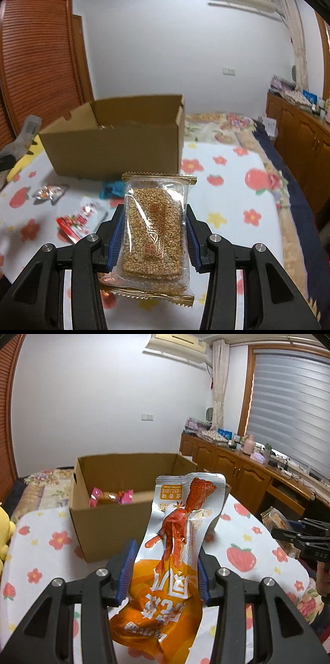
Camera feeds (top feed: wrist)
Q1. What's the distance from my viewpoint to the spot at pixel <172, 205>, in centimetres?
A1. 11.0

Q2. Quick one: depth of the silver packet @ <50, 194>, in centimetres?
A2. 25.4

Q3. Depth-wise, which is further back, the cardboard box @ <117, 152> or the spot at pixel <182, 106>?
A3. spot at pixel <182, 106>

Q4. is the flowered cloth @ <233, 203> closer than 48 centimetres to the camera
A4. yes

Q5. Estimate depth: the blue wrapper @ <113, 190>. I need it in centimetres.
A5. 26.3

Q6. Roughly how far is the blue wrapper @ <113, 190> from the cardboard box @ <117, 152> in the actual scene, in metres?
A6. 0.068

